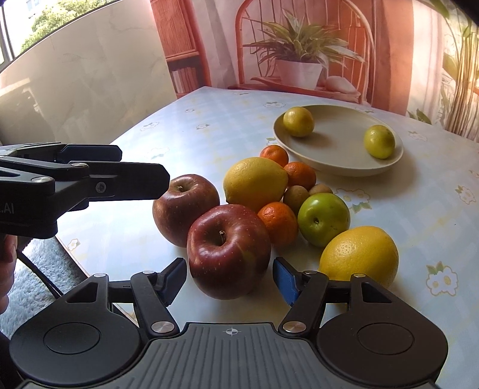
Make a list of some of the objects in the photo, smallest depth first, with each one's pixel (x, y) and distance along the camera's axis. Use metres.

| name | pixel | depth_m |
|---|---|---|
| red apple | [229, 246] | 0.119 |
| yellow lemon | [369, 251] | 0.120 |
| green apple | [322, 217] | 0.164 |
| red apple | [188, 197] | 0.181 |
| yellow lemon | [254, 183] | 0.193 |
| brown kiwi | [295, 196] | 0.200 |
| brown kiwi | [318, 188] | 0.207 |
| yellow lemon | [379, 141] | 0.232 |
| white plate | [335, 146] | 0.285 |
| yellow lemon | [298, 121] | 0.287 |
| green potted plant | [300, 51] | 0.477 |
| wooden bookshelf | [178, 30] | 0.582 |

